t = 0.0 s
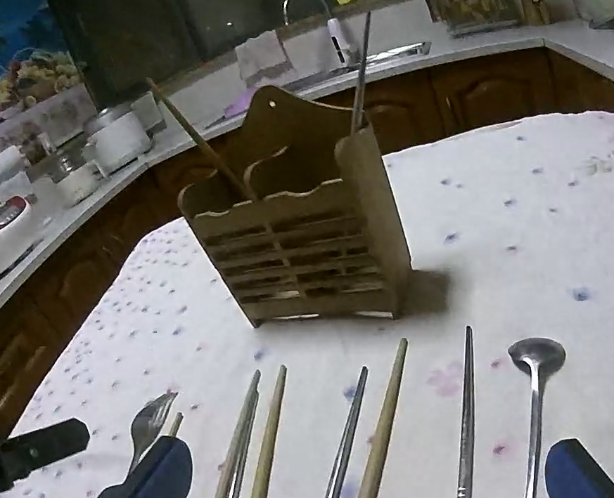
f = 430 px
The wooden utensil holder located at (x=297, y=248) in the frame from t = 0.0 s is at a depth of 0.318 metres.
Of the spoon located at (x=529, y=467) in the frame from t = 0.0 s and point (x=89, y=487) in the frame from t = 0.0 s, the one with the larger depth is point (x=89, y=487) in the frame from t = 0.0 s.
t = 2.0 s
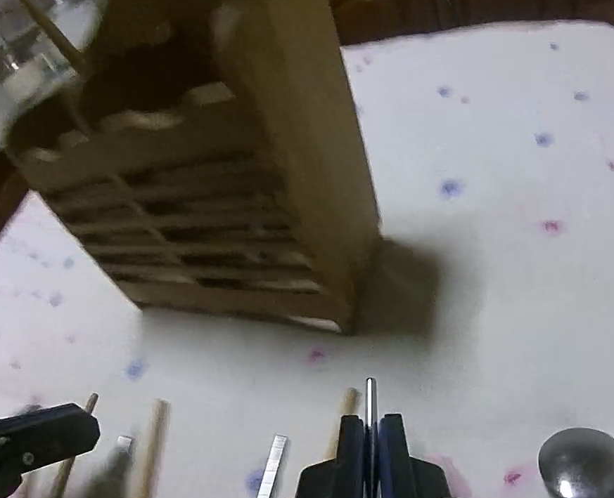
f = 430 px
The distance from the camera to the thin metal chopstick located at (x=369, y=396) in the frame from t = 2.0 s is 0.149 metres.
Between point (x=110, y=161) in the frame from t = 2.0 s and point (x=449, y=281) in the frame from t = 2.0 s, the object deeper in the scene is point (x=449, y=281) in the frame from t = 2.0 s.
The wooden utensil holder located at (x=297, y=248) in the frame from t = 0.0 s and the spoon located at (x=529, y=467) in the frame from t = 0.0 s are 0.214 metres apart.
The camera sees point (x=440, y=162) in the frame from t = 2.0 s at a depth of 0.251 metres.
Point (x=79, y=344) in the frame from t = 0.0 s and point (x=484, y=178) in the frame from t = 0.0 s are 0.554 metres apart.
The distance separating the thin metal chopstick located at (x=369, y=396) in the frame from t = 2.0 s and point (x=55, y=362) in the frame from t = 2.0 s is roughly 0.214 metres.
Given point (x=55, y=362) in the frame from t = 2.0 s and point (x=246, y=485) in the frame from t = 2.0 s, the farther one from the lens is point (x=55, y=362) in the frame from t = 2.0 s.
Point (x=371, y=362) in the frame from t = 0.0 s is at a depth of 0.288 metres.
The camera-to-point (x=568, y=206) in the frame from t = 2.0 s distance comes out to 0.194 metres.
